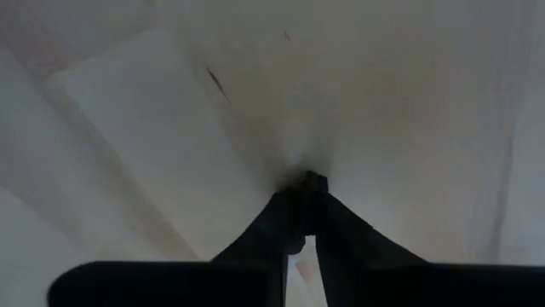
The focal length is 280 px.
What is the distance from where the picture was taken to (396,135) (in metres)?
0.090

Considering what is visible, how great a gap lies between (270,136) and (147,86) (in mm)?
39

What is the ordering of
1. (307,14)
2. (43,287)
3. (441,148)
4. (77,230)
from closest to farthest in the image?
(307,14), (441,148), (77,230), (43,287)

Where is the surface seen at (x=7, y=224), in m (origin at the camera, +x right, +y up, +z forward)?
(-0.109, -0.028, 0.111)

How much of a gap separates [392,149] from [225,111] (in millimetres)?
56

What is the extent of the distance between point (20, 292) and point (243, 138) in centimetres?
14.8

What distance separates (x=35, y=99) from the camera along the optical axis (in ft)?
0.267

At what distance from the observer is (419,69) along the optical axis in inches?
3.06

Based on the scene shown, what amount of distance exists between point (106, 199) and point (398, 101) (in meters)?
0.109

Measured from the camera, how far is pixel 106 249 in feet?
0.396

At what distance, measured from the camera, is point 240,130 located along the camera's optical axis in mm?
88

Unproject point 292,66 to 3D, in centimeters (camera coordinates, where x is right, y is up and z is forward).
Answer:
(0.5, 2.4, 7.7)

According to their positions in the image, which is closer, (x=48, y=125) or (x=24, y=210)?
(x=48, y=125)

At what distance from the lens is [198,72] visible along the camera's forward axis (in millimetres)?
78

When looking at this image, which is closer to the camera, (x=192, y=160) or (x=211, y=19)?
(x=211, y=19)

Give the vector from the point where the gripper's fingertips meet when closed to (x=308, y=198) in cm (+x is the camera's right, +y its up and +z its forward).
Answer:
(0.1, 0.3, -0.9)

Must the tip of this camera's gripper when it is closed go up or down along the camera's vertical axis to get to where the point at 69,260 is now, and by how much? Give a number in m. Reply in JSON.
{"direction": "down", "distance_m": 0.029}

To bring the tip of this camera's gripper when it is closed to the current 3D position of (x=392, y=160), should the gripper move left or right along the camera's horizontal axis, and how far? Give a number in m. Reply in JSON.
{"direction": "right", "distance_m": 0.029}

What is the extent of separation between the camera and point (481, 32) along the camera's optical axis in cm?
7.2

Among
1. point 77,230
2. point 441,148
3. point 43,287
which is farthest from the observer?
point 43,287

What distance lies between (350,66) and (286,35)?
20mm

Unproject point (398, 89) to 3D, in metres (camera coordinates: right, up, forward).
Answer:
(0.036, 0.019, 0.081)

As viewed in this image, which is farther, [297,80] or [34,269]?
[34,269]

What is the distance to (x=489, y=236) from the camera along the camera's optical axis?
0.389 ft

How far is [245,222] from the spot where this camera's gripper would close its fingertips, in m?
0.024

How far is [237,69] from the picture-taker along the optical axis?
7.7cm

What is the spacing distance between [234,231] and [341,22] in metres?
0.086
